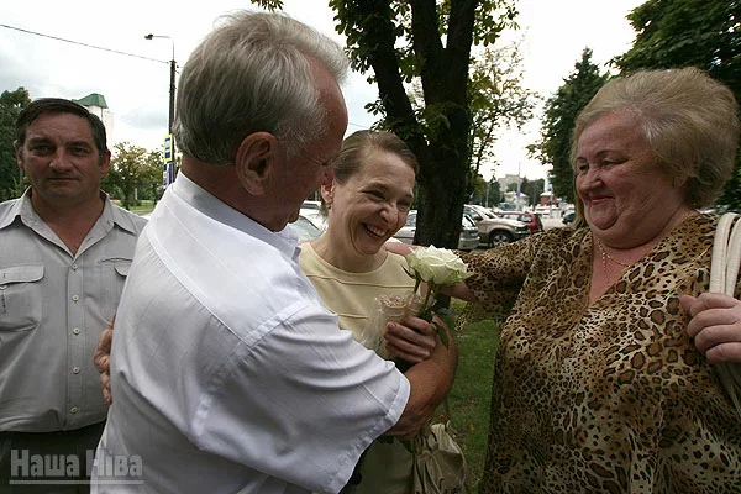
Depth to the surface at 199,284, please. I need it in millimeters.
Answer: 646 millimeters
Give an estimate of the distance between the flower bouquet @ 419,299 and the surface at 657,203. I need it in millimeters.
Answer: 379 millimeters
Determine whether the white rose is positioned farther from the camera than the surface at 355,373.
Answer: yes
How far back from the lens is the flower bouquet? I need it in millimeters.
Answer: 883 millimeters
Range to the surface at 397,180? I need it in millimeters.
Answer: 1011 millimeters
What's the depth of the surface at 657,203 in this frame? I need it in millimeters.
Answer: 857 millimeters
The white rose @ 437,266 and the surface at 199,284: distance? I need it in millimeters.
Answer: 347 millimeters
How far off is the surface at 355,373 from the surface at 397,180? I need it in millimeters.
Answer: 437 millimeters
